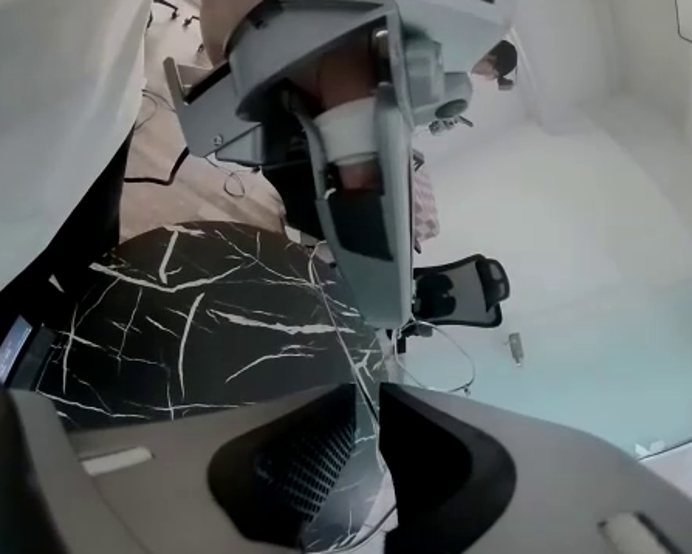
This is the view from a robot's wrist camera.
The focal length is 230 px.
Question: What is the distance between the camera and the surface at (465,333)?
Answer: 5.2 feet

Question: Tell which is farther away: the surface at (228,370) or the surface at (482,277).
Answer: The surface at (482,277)

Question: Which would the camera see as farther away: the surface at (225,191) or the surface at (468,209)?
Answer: The surface at (468,209)

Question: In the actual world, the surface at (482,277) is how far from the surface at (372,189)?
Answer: 5.1 feet

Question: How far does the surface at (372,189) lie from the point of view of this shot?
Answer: 0.3 feet

